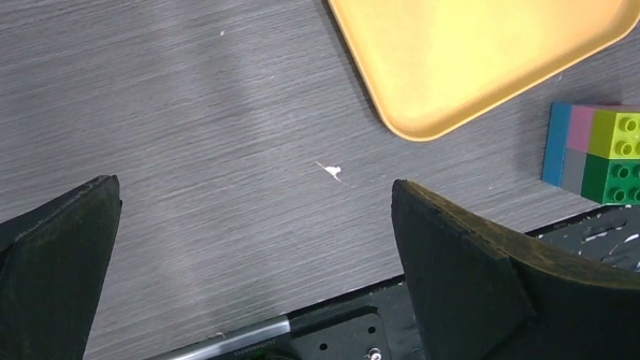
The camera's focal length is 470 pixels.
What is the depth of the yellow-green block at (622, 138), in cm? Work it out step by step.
True span ~ 3.1 cm
Edges: (621, 158), (624, 112)
Span in pixels = sqrt((624 - 621)**2 + (158 - 112)**2) = 46 px
Distance from the camera = focal length * true span / span in pixels = 470 * 3.1 / 46 = 31.7 cm
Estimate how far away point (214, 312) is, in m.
0.35
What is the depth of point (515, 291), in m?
0.08
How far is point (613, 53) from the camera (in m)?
0.36
